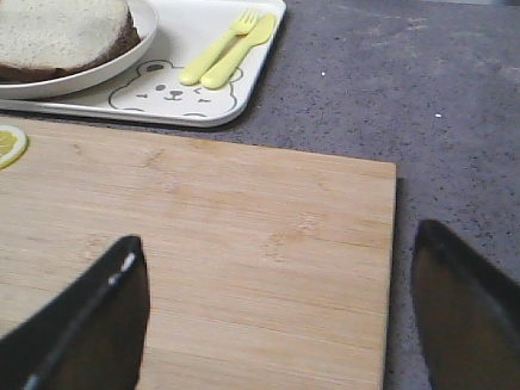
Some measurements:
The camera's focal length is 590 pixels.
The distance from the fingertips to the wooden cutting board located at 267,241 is 0.244 m.
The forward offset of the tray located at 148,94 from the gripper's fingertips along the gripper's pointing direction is 0.399 m.
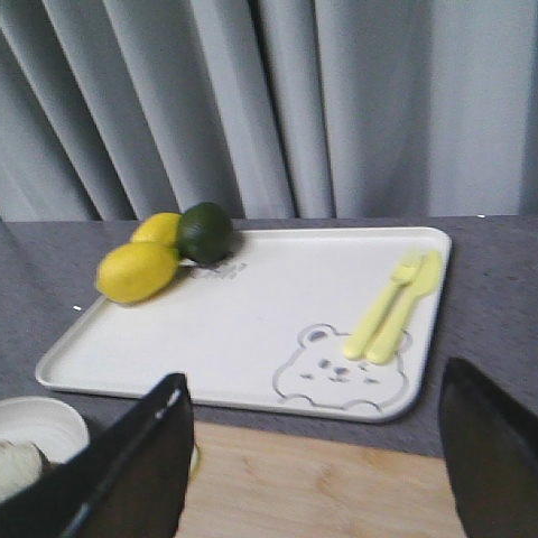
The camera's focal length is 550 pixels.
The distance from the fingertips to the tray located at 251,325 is 0.439 m.
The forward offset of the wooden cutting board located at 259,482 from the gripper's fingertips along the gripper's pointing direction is 0.206 m.
